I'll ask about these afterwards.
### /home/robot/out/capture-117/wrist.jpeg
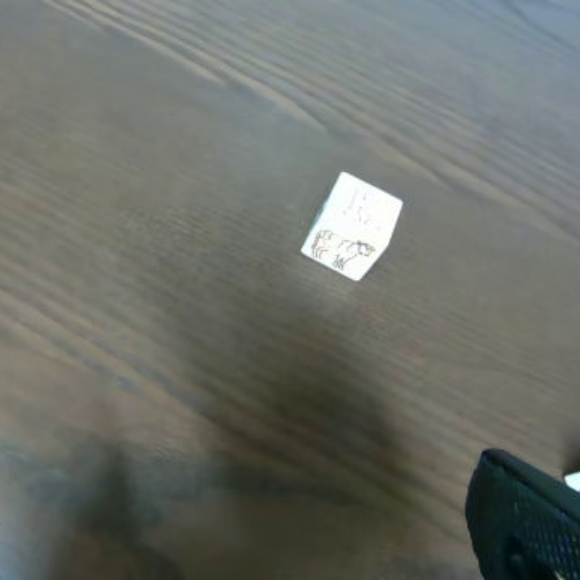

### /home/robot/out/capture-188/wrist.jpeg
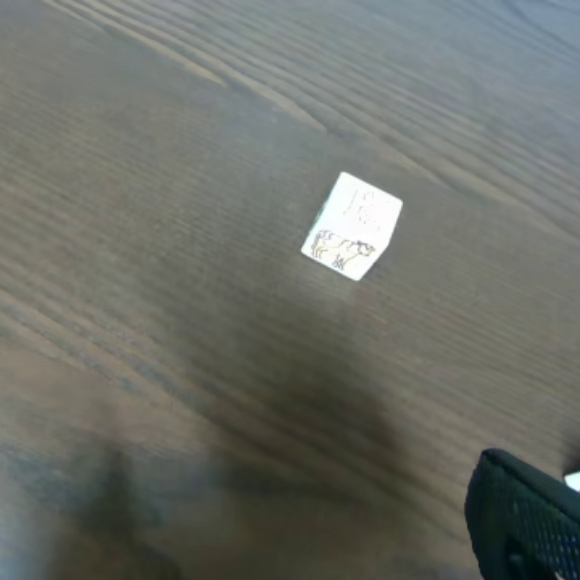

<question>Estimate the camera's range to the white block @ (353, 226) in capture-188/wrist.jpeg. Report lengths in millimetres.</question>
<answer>217 mm.</answer>
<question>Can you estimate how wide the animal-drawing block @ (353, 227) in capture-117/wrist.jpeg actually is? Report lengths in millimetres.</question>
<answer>31 mm.</answer>
